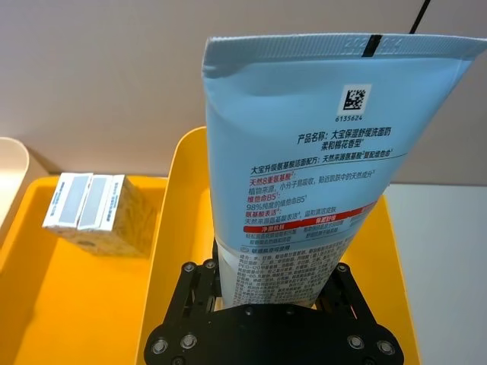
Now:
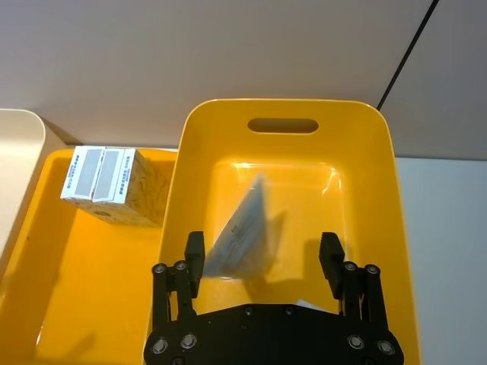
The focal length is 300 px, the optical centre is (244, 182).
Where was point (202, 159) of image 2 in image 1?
[191, 186]
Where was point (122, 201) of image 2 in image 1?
[110, 228]
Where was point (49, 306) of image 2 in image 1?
[20, 349]
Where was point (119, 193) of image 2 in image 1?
[106, 220]
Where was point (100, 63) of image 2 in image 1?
[91, 90]
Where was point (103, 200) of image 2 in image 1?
[89, 227]
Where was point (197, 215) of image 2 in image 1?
[186, 244]
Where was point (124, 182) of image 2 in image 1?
[112, 209]
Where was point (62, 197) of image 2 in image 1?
[44, 225]
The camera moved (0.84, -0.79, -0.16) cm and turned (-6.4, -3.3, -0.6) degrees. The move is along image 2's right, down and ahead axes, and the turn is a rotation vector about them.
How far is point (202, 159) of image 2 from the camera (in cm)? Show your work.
Match in image 1: (191, 186)
Lens distortion: small
Without the rotation = (191, 186) rotated by (6.4, 3.3, 0.6) degrees = (209, 152)
Parallax in x = 209 − 202 = 7 px, too small to triangulate
Estimated depth ≈ 36.8 cm
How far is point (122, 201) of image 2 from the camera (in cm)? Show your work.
Match in image 1: (110, 228)
Lens distortion: small
Without the rotation = (110, 228) rotated by (6.4, 3.3, 0.6) degrees = (131, 192)
Parallax in x = 131 − 122 = 9 px, too small to triangulate
Estimated depth ≈ 28.8 cm
